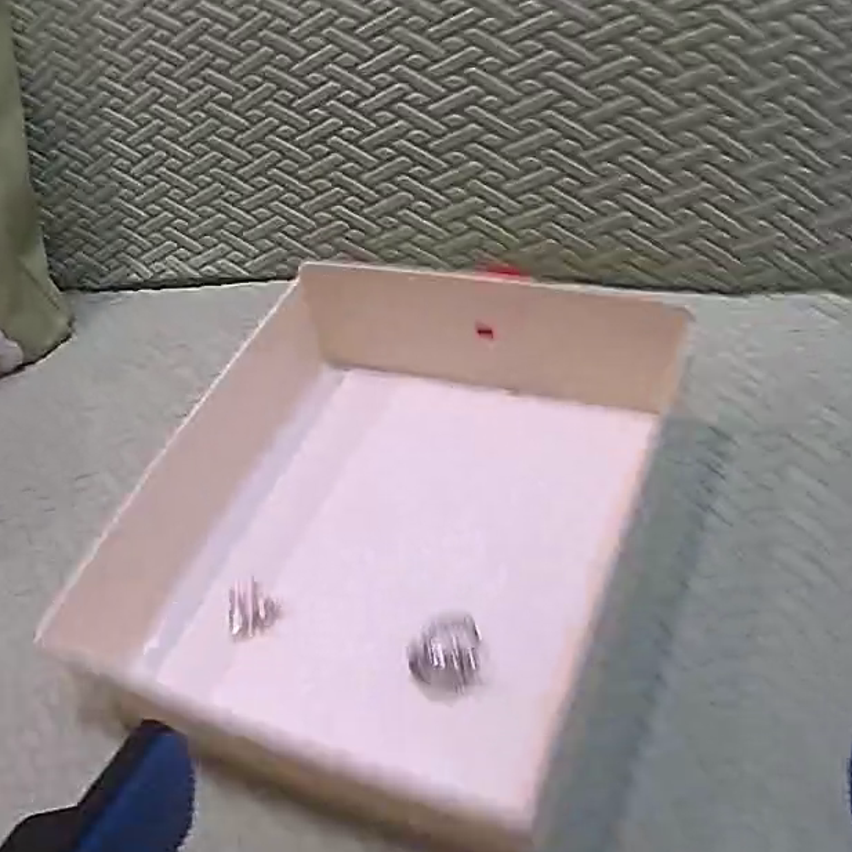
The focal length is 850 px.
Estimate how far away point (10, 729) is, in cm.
27.7
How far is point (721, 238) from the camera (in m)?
0.39
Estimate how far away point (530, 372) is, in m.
0.35
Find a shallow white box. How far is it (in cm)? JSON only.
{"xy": [416, 446], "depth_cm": 34.8}
